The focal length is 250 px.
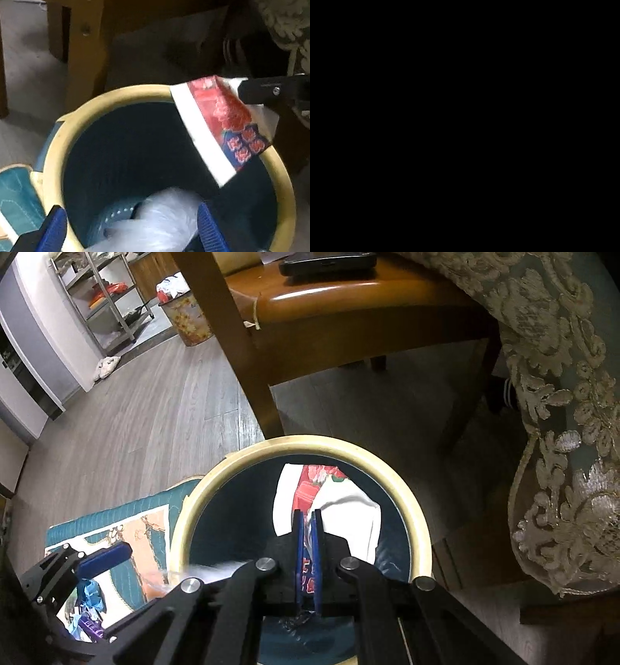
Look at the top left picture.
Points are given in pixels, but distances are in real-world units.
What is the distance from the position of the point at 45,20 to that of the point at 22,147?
683 millimetres

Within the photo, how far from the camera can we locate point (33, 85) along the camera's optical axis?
25.69 inches

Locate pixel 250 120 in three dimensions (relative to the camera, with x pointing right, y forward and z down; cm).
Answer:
(7.9, 19.8, -0.5)

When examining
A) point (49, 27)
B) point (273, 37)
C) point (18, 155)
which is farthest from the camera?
point (49, 27)

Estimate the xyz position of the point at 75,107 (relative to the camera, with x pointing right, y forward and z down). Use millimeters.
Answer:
(-101, 310, -24)

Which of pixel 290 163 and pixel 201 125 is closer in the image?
pixel 201 125

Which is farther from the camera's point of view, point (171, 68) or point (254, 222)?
point (171, 68)

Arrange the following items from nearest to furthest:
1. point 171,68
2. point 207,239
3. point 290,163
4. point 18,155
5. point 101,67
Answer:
point 207,239
point 101,67
point 290,163
point 18,155
point 171,68

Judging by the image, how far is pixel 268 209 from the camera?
0.25 metres

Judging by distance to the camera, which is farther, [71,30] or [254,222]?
[254,222]

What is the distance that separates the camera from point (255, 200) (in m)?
0.28

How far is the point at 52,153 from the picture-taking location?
21.1 cm

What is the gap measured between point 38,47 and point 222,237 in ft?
2.91

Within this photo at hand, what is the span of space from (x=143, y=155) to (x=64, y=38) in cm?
50.8

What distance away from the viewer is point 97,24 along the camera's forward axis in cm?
22.1

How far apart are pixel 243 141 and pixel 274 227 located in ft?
0.36

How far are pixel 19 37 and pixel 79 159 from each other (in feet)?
2.63

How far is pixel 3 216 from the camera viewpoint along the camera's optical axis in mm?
185

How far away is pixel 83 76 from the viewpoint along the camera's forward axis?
0.901ft

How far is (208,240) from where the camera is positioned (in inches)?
3.93

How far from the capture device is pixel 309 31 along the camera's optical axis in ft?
0.87

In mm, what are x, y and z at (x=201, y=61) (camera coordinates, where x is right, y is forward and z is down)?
(108, 559, -147)

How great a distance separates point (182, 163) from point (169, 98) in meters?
0.12
